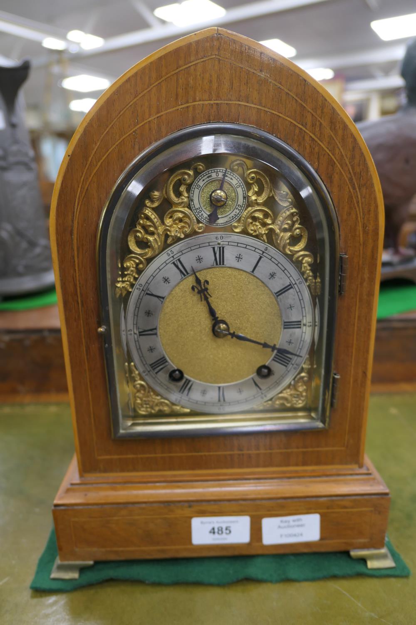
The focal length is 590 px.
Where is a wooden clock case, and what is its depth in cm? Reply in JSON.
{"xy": [215, 467], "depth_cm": 45.1}
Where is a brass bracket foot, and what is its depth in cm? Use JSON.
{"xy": [374, 557], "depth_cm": 45.2}
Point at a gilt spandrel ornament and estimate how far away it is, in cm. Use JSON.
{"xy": [277, 226], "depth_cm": 40.5}
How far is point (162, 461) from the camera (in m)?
0.447
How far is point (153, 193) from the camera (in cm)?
39.5
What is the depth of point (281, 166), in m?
0.391
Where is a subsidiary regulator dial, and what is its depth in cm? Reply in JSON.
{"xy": [217, 197], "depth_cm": 39.5}
